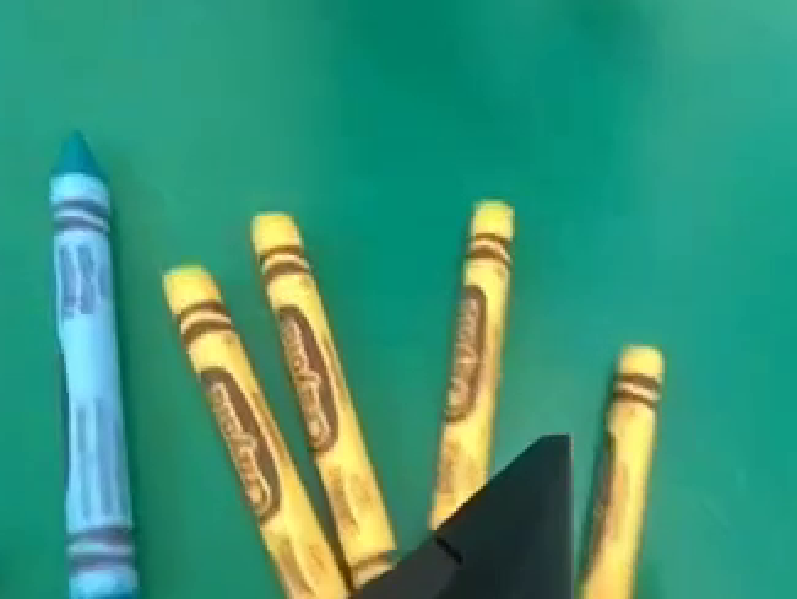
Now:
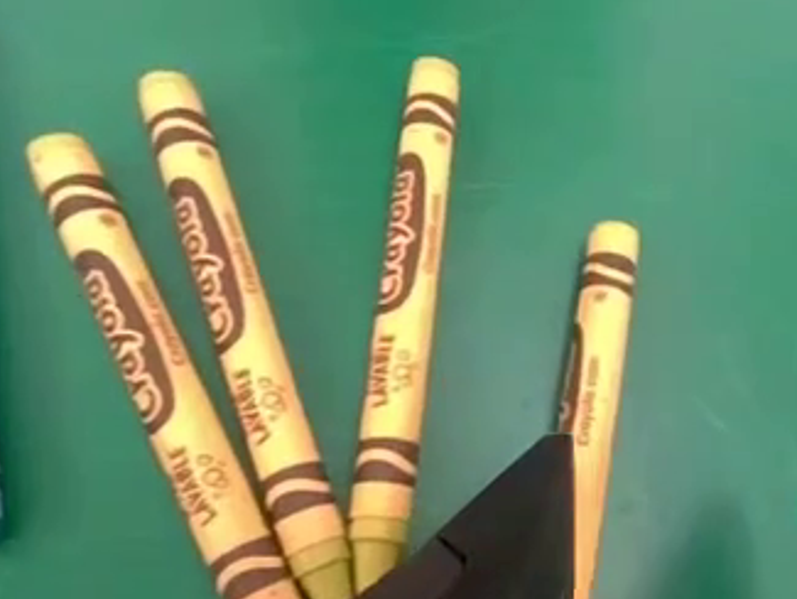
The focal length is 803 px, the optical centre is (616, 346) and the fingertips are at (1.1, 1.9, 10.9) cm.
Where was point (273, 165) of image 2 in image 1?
[359, 294]
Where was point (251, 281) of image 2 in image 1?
[342, 394]
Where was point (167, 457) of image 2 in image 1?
[275, 545]
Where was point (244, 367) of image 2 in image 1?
[336, 467]
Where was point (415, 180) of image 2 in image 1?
[478, 308]
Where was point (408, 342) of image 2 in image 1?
[471, 449]
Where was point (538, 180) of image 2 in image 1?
[577, 308]
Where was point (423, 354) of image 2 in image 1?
[483, 460]
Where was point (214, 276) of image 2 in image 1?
[313, 389]
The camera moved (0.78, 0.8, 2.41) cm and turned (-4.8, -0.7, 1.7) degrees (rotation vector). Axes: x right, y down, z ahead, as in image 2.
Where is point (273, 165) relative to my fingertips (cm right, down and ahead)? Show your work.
In image 1: (359, 294)
Lens distortion: small
Without the rotation = (359, 294) rotated by (4.8, 0.7, -1.7) degrees = (365, 234)
Disparity in x = 365 - 273 = 92 px
Pixels from centre = 365 - 616 = -251 px
Depth = (focal length * move right - pixels from centre * move ahead) / disparity = (803 * 0.78 - (-251) * 2.41) / 92 = (626.34 - (-604.91)) / 92 = 1231.25 / 92 = 13.4 cm
Right of the camera = (x - centre x) * depth / focal length = (273 - 616) * 13.4 / 803 = -5.7 cm
Down from the camera = (y - centre y) * depth / focal length = (165 - 346) * 13.4 / 803 = -3.0 cm
From the fingertips = (right, down, depth) - fingertips = (-5.7, -3.0, 13.4) - (1.1, 1.9, 10.9) = (-6.8, -4.9, 2.5) cm
Is that point where the fingertips would close? no
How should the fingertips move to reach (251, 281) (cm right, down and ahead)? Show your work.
In image 1: (342, 394)
Lens distortion: small
Without the rotation = (342, 394) rotated by (4.8, 0.7, -1.7) degrees = (354, 335)
Disparity in x = 354 - 251 = 103 px
Pixels from centre = 354 - 616 = -262 px
Depth = (focal length * move right - pixels from centre * move ahead) / disparity = (803 * 0.78 - (-262) * 2.41) / 103 = (626.34 - (-631.42)) / 103 = 1257.76 / 103 = 12.2 cm
Right of the camera = (x - centre x) * depth / focal length = (251 - 616) * 12.2 / 803 = -5.5 cm
Down from the camera = (y - centre y) * depth / focal length = (281 - 346) * 12.2 / 803 = -1.0 cm
From the fingertips = (right, down, depth) - fingertips = (-5.5, -1.0, 12.2) - (1.1, 1.9, 10.9) = (-6.6, -2.9, 1.3) cm
Is that point where the fingertips would close? no
